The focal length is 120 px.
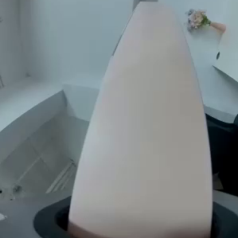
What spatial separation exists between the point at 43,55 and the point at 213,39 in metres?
1.852

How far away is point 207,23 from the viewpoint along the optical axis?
24.53 inches

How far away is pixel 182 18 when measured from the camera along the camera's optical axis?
746 mm

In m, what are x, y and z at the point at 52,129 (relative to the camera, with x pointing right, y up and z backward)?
(-1.415, -0.201, -2.432)

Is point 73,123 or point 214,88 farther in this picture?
point 73,123

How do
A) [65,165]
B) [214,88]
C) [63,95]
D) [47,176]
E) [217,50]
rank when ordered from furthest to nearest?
1. [65,165]
2. [47,176]
3. [63,95]
4. [214,88]
5. [217,50]

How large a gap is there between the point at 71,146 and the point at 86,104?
1619 mm

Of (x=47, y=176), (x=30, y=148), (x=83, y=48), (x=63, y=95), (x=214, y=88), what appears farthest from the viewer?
(x=47, y=176)

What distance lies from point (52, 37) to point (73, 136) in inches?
64.56

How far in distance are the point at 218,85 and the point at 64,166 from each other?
3.471 m

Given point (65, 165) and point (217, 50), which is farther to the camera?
point (65, 165)

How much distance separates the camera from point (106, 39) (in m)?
0.970

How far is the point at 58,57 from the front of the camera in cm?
128.0

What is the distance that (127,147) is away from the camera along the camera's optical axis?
67mm

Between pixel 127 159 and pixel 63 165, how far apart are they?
11.035 feet

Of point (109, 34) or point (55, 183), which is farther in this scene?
point (55, 183)

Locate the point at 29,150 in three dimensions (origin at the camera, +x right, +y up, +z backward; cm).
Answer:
(-168.0, -53.8, -197.6)

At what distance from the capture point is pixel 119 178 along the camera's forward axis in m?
0.060

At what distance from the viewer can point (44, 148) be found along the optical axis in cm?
232.1

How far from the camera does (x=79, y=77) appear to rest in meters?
1.310

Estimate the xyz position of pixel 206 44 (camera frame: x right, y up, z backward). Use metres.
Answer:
(0.714, 0.662, -0.770)

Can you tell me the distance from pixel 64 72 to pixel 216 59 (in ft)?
5.095

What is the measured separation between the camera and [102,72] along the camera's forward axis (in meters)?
1.167
